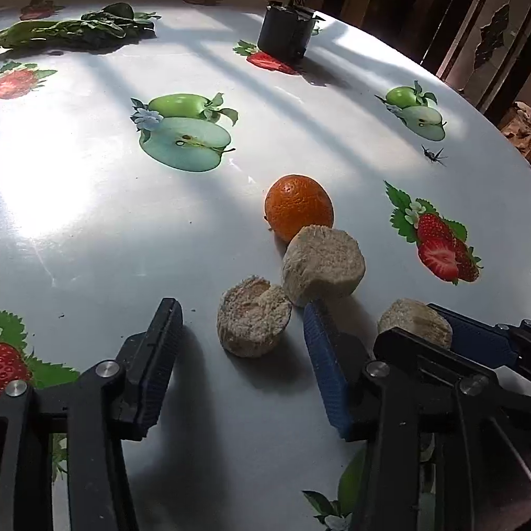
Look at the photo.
Need to know the nearer one: the black pot located at x=285, y=33 or the smaller round chunk located at x=253, y=316.
=> That's the smaller round chunk.
If I drew a straight line from the black pot located at x=285, y=33 to the insect located at x=433, y=156, how long would it be, in centimetres? Roughly is fine.
=> Estimated: 20 centimetres.
what is distance of the fruit-print table located at x=61, y=211 to the camera
In centimetres, please. Roughly is fine.
=> It's about 14 centimetres away.
what depth is the orange located at x=300, y=208 at
In centimetres, please. Roughly is fine.
=> That's 15 centimetres.
